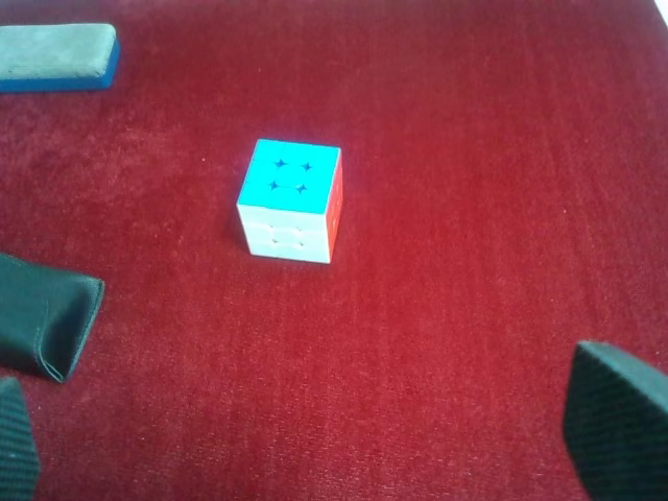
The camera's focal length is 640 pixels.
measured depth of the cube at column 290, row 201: 15.1 in
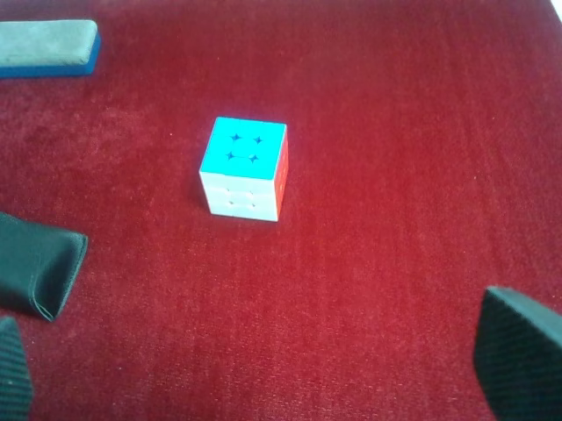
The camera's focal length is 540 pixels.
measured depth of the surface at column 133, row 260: 16.2 in
